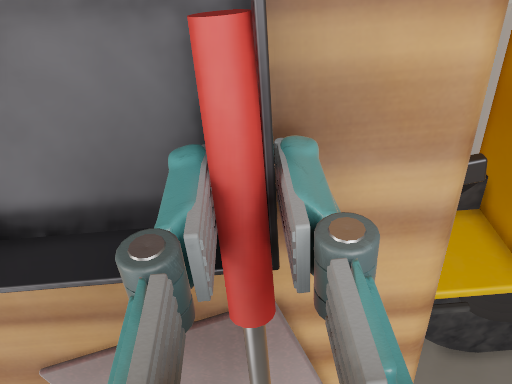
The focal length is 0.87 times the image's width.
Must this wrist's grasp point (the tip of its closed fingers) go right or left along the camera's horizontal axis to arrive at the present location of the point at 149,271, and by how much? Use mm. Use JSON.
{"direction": "left", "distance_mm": 20}

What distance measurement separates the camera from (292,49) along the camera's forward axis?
0.141m

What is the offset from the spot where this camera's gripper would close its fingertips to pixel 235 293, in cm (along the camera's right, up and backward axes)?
(-0.4, -3.0, -0.4)

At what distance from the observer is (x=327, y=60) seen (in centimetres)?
14.3

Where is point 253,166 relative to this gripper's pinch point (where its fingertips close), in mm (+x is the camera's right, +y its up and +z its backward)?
(2, 9, 14)

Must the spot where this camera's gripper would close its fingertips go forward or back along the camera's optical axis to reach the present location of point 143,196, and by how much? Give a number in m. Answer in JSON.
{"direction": "forward", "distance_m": 0.030}

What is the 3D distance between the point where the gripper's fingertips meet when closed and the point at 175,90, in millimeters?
42

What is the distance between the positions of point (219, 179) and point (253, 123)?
0.060 ft

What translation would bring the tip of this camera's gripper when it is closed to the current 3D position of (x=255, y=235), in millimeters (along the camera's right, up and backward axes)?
(3, -11, 6)

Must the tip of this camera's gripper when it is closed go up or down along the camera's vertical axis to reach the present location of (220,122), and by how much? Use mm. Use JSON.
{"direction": "up", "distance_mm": 20}

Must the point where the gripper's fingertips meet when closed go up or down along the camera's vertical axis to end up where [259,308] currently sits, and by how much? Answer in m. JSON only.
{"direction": "down", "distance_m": 0.035}

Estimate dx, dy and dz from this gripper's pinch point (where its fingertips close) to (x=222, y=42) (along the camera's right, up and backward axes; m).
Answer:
(-0.005, 0.037, 0.031)

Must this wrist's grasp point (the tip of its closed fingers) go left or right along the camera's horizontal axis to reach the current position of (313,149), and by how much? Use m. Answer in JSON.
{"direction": "right", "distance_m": 0.020}

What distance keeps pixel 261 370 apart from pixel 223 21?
0.118 meters

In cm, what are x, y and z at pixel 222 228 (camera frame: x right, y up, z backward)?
(-1.0, -1.1, -13.1)

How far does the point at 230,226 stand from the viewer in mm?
129

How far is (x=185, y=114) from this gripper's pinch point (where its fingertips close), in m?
0.036

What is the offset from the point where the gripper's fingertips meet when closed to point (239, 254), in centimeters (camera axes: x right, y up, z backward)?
(-0.2, -1.6, 0.4)

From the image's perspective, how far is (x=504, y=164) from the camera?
36.97 inches
